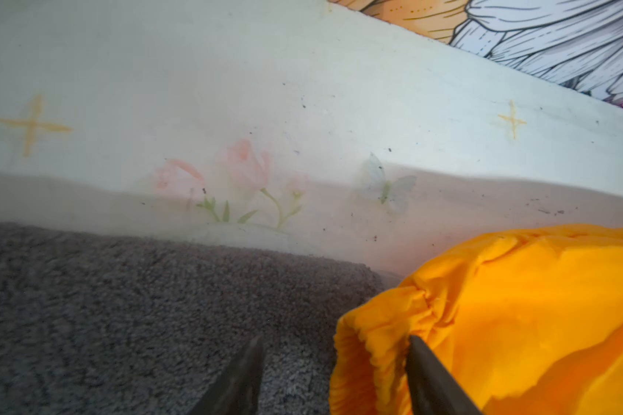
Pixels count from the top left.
If arms enter from the left and right edges of the photo and the nearer arm always does the grasp, should the left arm take the towel at column 144, row 305?

yes

With 12 o'clock as straight ahead, which is closer to the direction of the towel at column 144, row 305 for a viewer at the camera looking where it looks: 9 o'clock or 3 o'clock?

9 o'clock

